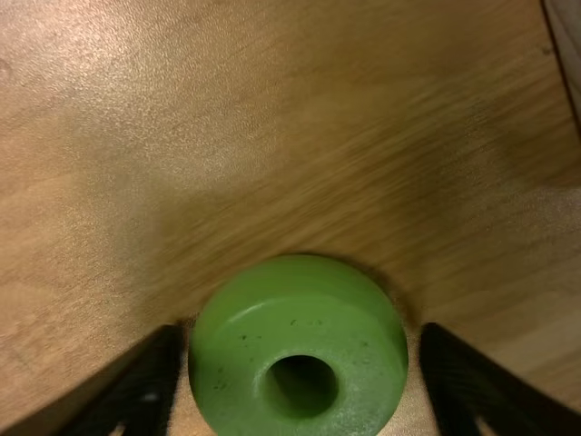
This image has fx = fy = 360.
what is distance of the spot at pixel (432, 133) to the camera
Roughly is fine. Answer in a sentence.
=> The depth of the spot at pixel (432, 133) is 0.08 m.
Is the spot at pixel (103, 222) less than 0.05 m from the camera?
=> No.
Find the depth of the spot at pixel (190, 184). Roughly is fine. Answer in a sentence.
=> Seen from the camera, the spot at pixel (190, 184) lies at a depth of 0.08 m.
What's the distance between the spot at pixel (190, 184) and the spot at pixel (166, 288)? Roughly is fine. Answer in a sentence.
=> Going straight from the spot at pixel (190, 184) to the spot at pixel (166, 288) covers 0.03 m.
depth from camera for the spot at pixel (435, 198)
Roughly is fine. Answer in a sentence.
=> Looking through the camera, the spot at pixel (435, 198) is about 0.09 m away.
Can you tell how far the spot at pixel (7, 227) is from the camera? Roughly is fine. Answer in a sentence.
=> The estimated depth of the spot at pixel (7, 227) from the camera is 0.09 m.
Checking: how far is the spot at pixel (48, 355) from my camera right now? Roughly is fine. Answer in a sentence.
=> Looking through the camera, the spot at pixel (48, 355) is about 0.10 m away.
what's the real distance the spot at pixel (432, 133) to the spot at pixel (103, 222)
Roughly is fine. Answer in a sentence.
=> Measured in 3D, the distance from the spot at pixel (432, 133) to the spot at pixel (103, 222) is 0.08 m.
